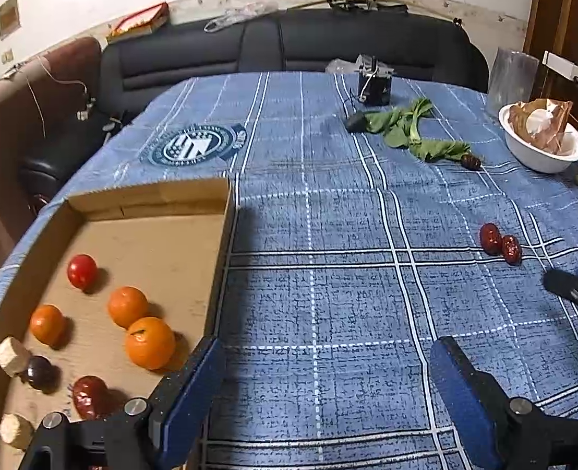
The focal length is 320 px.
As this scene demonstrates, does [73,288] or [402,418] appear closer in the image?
[402,418]

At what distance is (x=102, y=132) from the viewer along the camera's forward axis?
124.0cm

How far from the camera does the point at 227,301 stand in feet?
0.79

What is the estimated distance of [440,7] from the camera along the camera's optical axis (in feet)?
3.65

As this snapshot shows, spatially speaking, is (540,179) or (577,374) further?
(540,179)

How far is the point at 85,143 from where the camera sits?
1175 millimetres

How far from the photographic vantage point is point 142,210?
1.025 feet

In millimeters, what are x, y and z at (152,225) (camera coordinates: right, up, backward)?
(-139, 11, -305)

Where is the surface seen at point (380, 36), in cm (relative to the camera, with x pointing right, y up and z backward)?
(34.8, 82.8, -110.9)

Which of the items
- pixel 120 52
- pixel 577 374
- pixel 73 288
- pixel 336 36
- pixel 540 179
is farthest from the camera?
pixel 120 52

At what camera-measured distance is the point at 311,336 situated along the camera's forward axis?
21.4 cm

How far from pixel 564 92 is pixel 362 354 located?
119.7 centimetres

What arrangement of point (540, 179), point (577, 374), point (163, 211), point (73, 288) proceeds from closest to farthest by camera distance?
1. point (577, 374)
2. point (73, 288)
3. point (163, 211)
4. point (540, 179)

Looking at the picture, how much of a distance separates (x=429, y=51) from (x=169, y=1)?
4.294 ft

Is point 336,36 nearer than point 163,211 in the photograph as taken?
No

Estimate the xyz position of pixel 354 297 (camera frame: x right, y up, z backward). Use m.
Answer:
(0.049, -0.047, -0.236)

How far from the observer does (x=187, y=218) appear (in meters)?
0.31

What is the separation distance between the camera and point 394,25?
1.09 meters

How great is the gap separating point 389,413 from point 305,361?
0.213ft

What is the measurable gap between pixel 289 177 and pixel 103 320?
239 millimetres

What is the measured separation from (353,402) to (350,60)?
51.35 inches

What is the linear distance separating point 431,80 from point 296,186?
115.7 centimetres

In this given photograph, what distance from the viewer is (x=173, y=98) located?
22.70 inches
